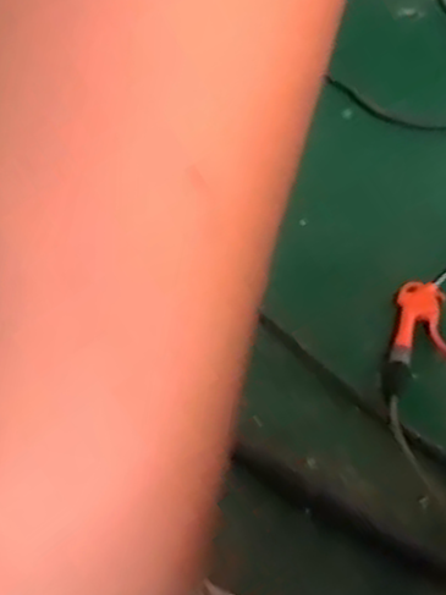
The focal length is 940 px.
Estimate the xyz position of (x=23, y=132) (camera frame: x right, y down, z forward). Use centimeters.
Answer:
(-4.5, -3.7, 21.0)

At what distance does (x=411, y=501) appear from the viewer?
112.7 cm

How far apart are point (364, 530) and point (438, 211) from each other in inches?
26.78

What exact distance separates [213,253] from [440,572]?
0.927 metres

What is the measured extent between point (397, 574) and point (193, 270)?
92.6cm

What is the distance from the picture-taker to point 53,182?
0.209 m

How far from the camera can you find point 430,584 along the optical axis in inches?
41.14

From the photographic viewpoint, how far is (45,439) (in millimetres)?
217

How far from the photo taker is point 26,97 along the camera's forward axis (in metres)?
0.210

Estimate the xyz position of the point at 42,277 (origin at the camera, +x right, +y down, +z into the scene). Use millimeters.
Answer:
(-41, -4, 213)

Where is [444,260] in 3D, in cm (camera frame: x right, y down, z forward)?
(35.3, -6.0, 153.1)

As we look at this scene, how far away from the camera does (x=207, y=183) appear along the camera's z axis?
0.203 metres

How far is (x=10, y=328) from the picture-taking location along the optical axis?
216mm

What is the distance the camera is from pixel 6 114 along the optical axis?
21.2cm

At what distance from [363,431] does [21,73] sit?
1038 millimetres

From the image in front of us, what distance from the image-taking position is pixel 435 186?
165.1 centimetres

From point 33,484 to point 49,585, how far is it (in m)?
0.024
